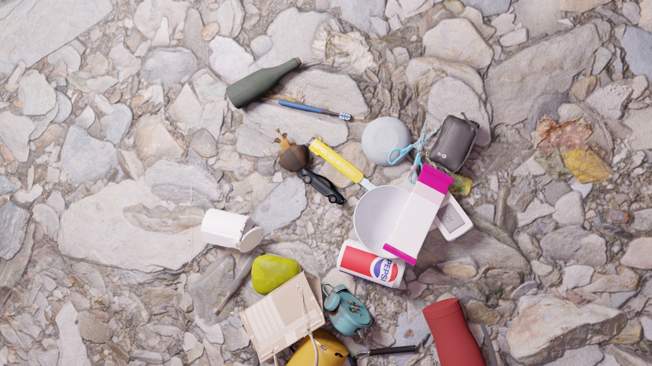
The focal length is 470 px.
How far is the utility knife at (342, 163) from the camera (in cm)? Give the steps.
Opposite edges: (309, 141), (372, 189)
True span across the line of sight ≈ 17.0 cm
Span in pixels = √((372 − 309)² + (189 − 141)²) = 79 px
Depth = focal length × true span / span in pixels = 470 × 17.0 / 79 = 101.1 cm
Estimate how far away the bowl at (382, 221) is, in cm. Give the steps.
Opposite edges: (391, 185), (376, 255)
True span across the line of sight ≈ 14.5 cm
Span in pixels = √((391 − 376)² + (255 − 185)²) = 72 px
Depth = focal length × true span / span in pixels = 470 × 14.5 / 72 = 94.7 cm
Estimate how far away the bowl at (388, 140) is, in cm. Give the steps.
Opposite edges: (401, 121), (367, 157)
True span across the line of sight ≈ 10.5 cm
Span in pixels = √((401 − 367)² + (157 − 121)²) = 50 px
Depth = focal length × true span / span in pixels = 470 × 10.5 / 50 = 98.7 cm
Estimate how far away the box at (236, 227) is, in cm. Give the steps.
Opposite edges: (201, 222), (262, 239)
True span across the line of sight ≈ 13.6 cm
Span in pixels = √((262 − 201)² + (239 − 222)²) = 63 px
Depth = focal length × true span / span in pixels = 470 × 13.6 / 63 = 101.5 cm
